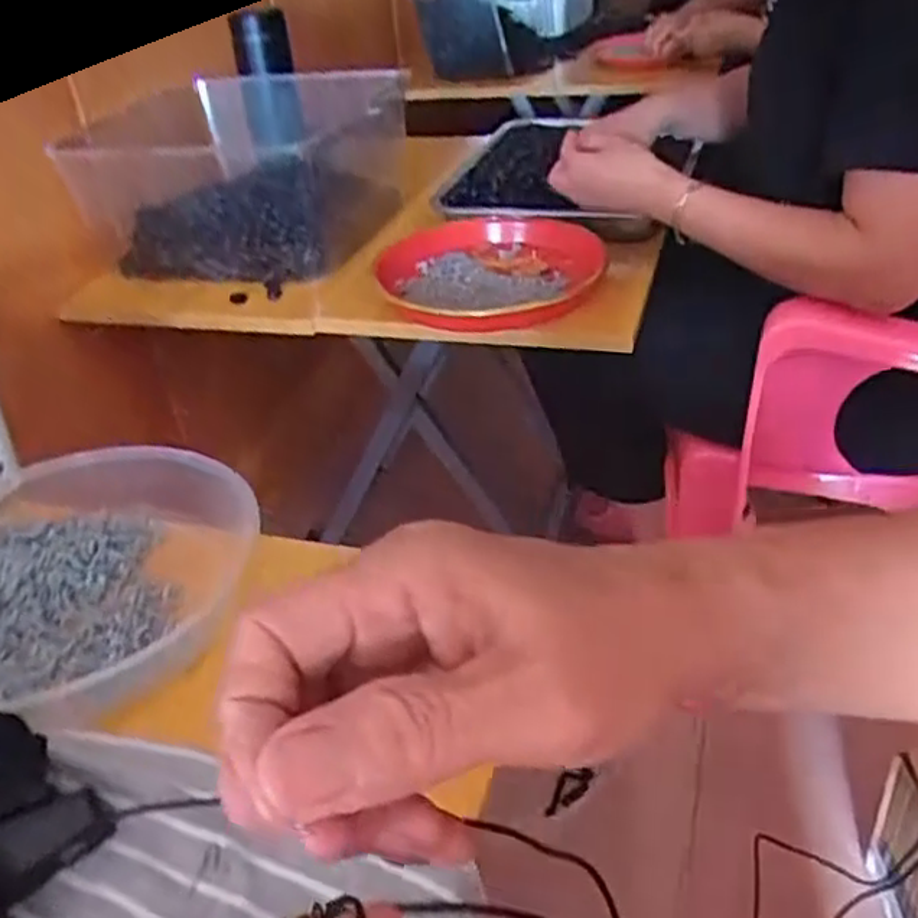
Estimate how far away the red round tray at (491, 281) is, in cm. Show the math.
Edges: (374, 268), (605, 268)
Physical span ≈ 21.9 cm
Span in the image = 605 - 374 = 231 px
Focal length ≈ 890 px
Depth = focal length × physical span / span in the image = 890 × 21.9 / 231 = 84.4 cm
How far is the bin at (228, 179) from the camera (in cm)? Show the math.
Edges: (47, 153), (405, 137)
Physical span ≈ 40.9 cm
Span in the image = √((405 - 47)² + (153 - 137)²) = 358 px
Depth = focal length × physical span / span in the image = 890 × 40.9 / 358 = 101.7 cm
